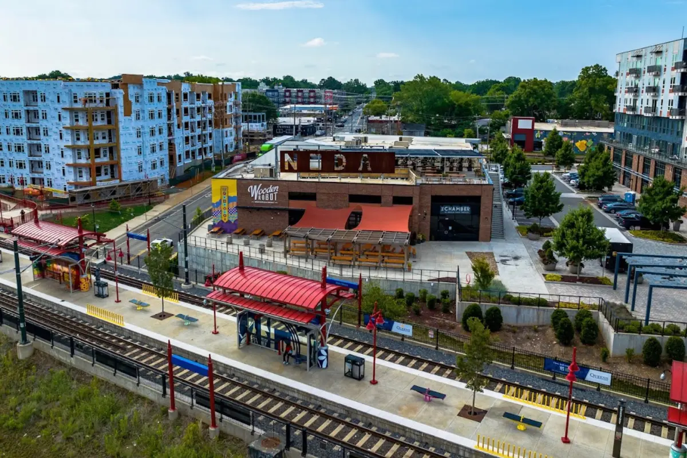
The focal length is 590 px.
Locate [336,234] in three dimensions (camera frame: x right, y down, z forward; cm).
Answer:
(-53, 40, 4388)

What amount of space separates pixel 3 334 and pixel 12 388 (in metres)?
5.61

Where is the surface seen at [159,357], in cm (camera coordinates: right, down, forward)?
(-928, 648, 2981)

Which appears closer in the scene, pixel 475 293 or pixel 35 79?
pixel 475 293

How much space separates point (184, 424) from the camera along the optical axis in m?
24.0

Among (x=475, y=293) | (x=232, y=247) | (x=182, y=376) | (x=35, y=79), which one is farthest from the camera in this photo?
(x=35, y=79)

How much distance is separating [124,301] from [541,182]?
35009 mm

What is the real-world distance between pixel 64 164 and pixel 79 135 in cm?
384

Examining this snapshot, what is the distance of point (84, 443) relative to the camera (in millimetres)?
24094

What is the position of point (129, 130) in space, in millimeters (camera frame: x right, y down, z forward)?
(-26799, -12273, 73938)

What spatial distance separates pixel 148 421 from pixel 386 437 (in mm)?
9924

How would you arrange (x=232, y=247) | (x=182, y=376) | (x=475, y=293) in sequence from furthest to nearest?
(x=232, y=247) → (x=475, y=293) → (x=182, y=376)

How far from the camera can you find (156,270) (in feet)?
113

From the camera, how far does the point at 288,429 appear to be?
21078 millimetres

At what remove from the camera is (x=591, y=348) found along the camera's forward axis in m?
31.2

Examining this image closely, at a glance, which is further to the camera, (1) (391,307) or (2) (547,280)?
(2) (547,280)

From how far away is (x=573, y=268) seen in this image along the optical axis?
133ft

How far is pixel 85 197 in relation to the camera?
70.2 m

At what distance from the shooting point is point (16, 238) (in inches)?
1526

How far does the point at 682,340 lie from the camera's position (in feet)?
95.8

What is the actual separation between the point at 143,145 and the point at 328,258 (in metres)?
43.5

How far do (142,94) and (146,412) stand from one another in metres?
59.2

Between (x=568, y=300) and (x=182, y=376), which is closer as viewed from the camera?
(x=182, y=376)
